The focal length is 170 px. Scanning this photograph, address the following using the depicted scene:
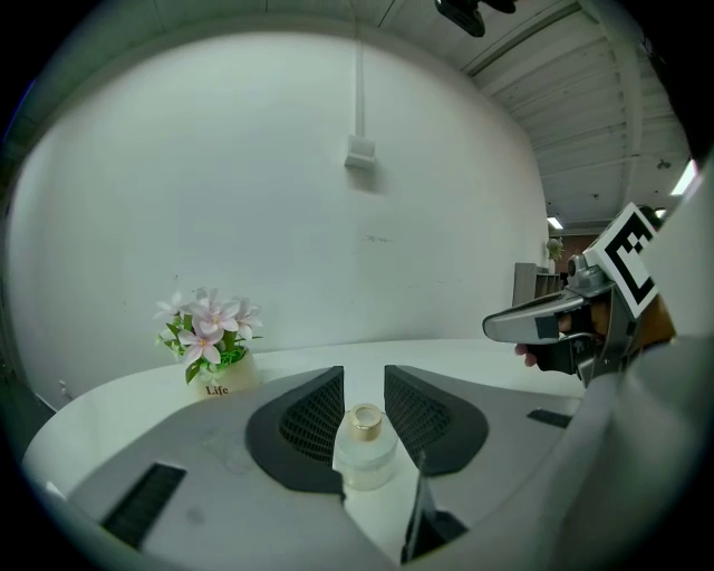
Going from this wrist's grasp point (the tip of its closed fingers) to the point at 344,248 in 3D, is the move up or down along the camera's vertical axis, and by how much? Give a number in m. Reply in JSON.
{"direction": "up", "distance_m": 0.153}

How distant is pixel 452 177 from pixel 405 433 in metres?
0.78

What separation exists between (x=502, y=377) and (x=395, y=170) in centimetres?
63.3

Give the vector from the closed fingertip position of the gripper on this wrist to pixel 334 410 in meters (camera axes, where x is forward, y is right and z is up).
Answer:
(-0.018, -0.025, -0.026)

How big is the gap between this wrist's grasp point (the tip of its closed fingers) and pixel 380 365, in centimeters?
28.5

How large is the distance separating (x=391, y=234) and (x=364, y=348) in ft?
1.10

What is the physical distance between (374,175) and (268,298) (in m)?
0.45

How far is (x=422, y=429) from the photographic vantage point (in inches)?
2.43

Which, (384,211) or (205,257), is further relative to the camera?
(384,211)

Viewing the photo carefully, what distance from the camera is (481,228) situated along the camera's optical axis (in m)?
0.63

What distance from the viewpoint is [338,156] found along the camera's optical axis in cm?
40.4

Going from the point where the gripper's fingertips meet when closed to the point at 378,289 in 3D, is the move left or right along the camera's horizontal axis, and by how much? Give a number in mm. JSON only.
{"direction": "right", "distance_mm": 45}

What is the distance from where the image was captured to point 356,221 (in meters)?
0.44

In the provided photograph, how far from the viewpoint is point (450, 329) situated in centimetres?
60.8

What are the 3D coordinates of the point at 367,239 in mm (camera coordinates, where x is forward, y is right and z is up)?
(460, 20, 130)

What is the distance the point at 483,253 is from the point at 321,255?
2.268 feet

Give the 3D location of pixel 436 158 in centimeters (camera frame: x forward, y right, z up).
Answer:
(51.8, 28.9, 48.1)

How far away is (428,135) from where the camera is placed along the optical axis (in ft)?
1.63

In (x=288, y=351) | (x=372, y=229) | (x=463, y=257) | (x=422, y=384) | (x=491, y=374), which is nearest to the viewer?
(x=422, y=384)

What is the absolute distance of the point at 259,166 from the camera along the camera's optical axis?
336mm

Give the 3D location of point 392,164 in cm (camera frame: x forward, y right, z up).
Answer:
(46.1, 10.0, 38.4)

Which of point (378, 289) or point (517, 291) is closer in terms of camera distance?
point (378, 289)

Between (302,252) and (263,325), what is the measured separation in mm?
207

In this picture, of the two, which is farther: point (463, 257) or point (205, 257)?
point (463, 257)

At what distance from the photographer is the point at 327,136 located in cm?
38.3

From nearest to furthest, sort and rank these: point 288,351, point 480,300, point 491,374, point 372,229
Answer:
point 491,374, point 288,351, point 372,229, point 480,300

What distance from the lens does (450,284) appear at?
0.58 m
